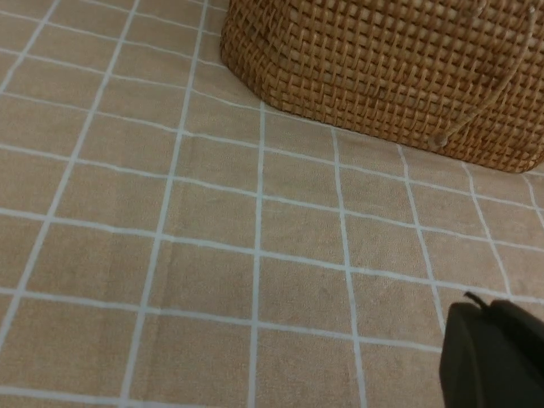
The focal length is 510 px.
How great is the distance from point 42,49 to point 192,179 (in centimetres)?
13.1

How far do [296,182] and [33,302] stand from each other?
6.01 inches

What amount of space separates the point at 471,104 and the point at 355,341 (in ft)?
0.55

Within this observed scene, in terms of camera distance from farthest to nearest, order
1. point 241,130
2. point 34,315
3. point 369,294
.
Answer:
point 241,130 → point 369,294 → point 34,315

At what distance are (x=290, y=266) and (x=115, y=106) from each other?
0.458ft

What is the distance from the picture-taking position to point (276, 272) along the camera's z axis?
0.817 ft

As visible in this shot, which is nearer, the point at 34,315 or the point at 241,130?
the point at 34,315

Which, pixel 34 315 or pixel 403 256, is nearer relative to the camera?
pixel 34 315

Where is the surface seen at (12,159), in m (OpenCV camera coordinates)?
(-0.124, -0.021, 0.249)

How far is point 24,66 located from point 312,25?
16.6 centimetres

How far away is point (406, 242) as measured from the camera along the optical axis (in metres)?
0.29

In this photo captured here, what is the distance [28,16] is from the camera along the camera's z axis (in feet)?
1.10

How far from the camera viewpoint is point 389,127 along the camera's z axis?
0.33 meters

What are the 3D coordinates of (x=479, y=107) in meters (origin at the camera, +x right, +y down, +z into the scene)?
(0.125, -0.058, 0.308)

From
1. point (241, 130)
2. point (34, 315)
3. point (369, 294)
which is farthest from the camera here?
point (241, 130)

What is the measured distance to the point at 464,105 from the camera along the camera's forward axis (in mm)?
311

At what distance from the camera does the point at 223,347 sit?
0.21m

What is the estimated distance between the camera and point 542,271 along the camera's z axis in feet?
1.02

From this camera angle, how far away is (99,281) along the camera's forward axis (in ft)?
0.71

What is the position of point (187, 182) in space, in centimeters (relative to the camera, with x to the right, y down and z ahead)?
(-4.5, -1.1, 27.3)

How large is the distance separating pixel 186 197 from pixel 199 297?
60 mm

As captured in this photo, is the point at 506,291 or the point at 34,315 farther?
the point at 506,291

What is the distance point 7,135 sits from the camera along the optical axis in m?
0.26
